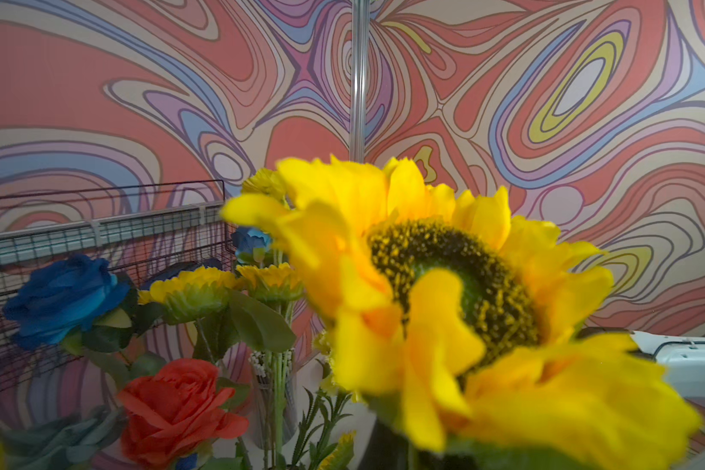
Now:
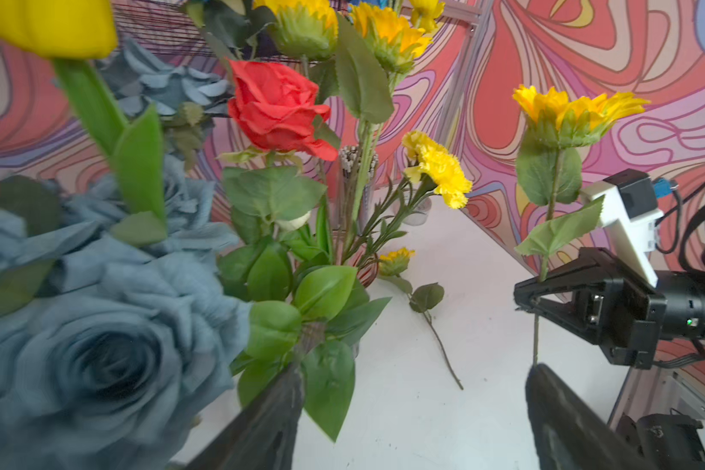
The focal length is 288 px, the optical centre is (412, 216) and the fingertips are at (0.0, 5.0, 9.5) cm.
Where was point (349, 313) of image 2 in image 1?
out of view
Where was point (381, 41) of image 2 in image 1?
[271, 288]
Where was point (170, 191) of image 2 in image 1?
out of view
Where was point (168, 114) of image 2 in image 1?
out of view
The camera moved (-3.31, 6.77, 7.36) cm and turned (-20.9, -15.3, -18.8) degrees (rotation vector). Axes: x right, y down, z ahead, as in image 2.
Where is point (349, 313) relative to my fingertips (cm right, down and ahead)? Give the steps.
Match in image 1: out of view, so can't triangulate
Depth by eye ≈ 21.7 cm
Right of the camera ≈ -4.8 cm
Down from the camera ≈ 6.9 cm
From the fingertips = (right, down, depth) - fingertips = (-4.8, 6.9, 21.7) - (0.0, 5.0, 9.5) = (-4.8, 1.9, 12.2) cm
Is that point where the fingertips would close? no
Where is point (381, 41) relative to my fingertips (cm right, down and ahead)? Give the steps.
Match in image 1: (271, 288)
Lens distortion: small, but non-square pixels can throw off triangulation
Depth by eye ≈ 26.8 cm
Right of the camera ≈ -2.9 cm
Down from the camera ≈ -15.3 cm
From the fingertips = (right, down, depth) - fingertips = (-2.9, -15.3, 26.8) - (0.0, 5.0, 9.5) = (-2.9, -20.3, 17.3) cm
Is that point where the fingertips would close? no
